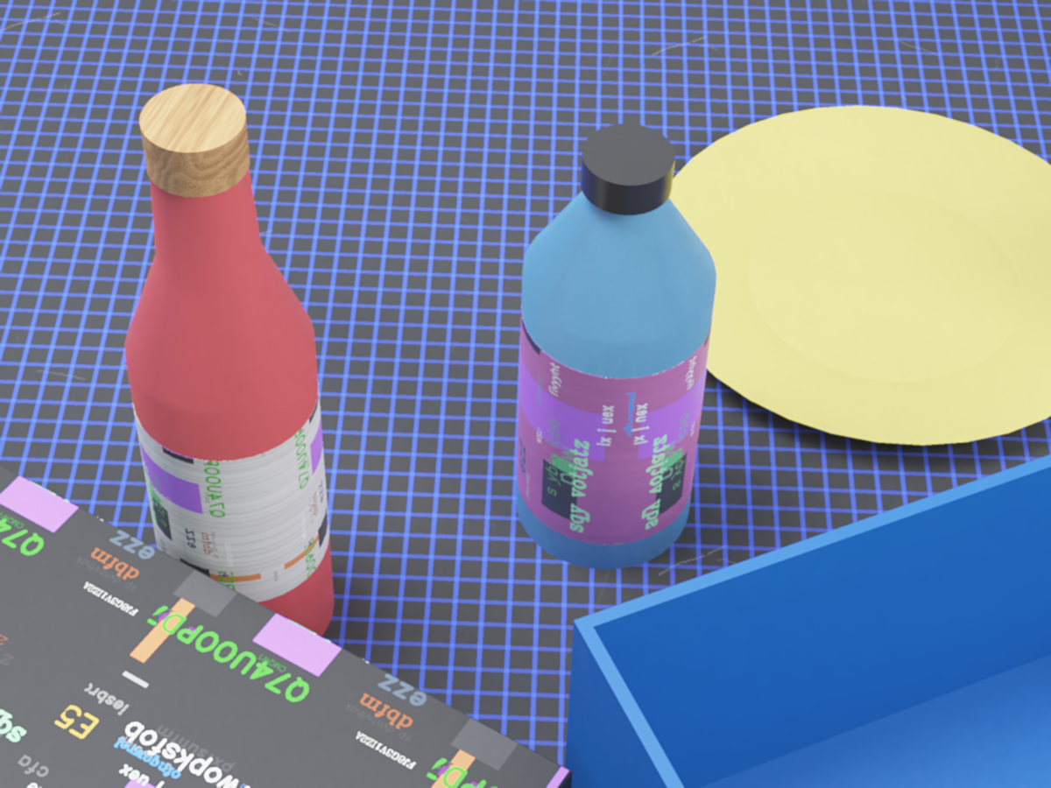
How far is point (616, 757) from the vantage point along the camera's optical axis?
0.637 meters

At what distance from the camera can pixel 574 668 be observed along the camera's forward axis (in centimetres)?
65.1

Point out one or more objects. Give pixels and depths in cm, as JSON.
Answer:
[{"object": "plate", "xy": [878, 272], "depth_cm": 90.4}]

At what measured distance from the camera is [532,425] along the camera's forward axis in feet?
2.508

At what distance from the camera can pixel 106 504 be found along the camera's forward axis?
0.816 meters

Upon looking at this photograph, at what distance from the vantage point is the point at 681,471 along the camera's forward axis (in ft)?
2.554

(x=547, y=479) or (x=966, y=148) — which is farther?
(x=966, y=148)

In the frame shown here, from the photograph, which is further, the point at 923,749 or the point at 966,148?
the point at 966,148

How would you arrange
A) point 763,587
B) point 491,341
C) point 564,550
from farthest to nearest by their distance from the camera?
point 491,341 > point 564,550 > point 763,587

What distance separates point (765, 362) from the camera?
0.858 meters

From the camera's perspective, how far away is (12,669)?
0.688 metres

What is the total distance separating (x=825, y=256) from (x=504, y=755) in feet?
1.058

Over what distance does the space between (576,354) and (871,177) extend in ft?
0.889

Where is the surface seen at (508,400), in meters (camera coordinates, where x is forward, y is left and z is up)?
(0.856, 0.007, -0.003)

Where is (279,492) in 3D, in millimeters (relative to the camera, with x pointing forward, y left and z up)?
(702, 80, -32)

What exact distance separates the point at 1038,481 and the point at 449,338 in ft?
0.916

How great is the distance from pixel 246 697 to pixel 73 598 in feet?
0.233

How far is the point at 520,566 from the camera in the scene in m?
0.800
